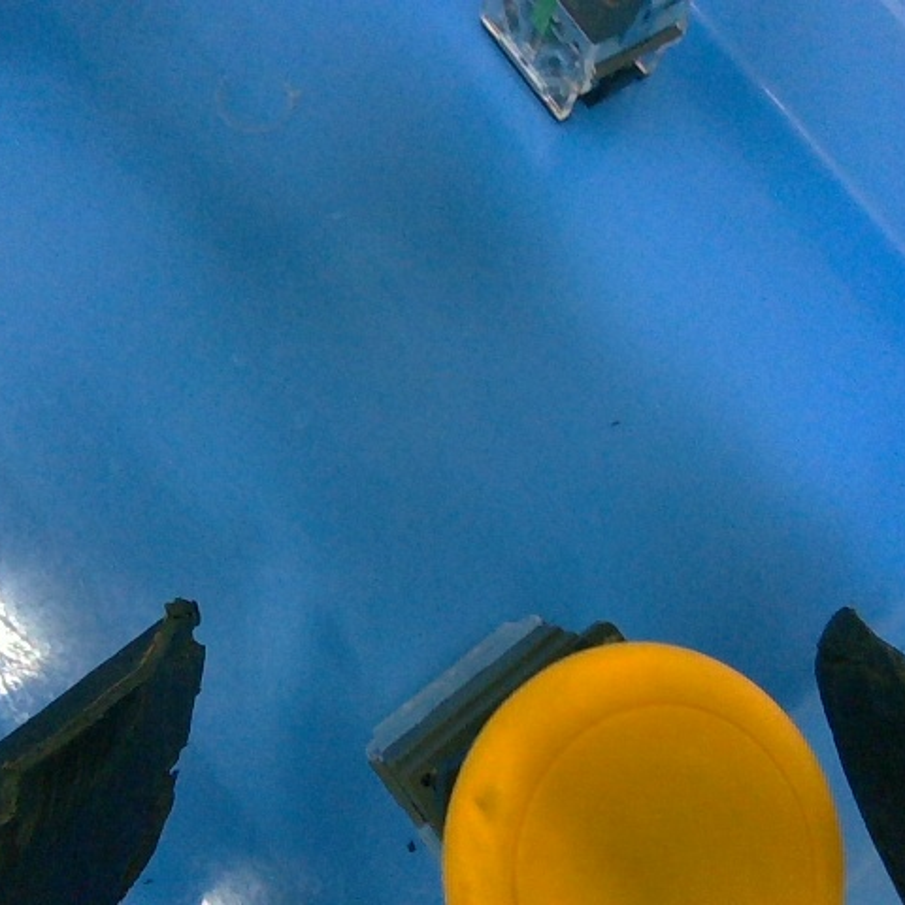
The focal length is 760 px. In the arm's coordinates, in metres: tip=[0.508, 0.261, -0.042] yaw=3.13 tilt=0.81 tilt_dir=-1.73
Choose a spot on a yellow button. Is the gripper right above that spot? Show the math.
Yellow button: pixel (640, 773)
Where the gripper would land: (509, 636)
Gap right in the picture ≈ 0.005 m
Gap up in the picture ≈ -0.014 m
Picture right, in the arm's axes = (cos(yaw), sin(yaw)) = (cos(3.13), sin(3.13)) = (-1.000, 0.012)
Picture up, in the arm's axes = (-sin(yaw), cos(yaw)) = (-0.012, -1.000)
Move = gap right × picture right + gap up × picture up = 0.005 × (-1.000, 0.012) + (-0.014) × (-0.012, -1.000) = (-0.005, 0.014) m
New position = tip + move = (0.508, 0.261) + (-0.005, 0.014) = (0.503, 0.275) m
Length of the move = √((-0.005)² + 0.014²) = 0.015 m
Lined up (within 0.02 m)? 0.015 < 0.02, so yes
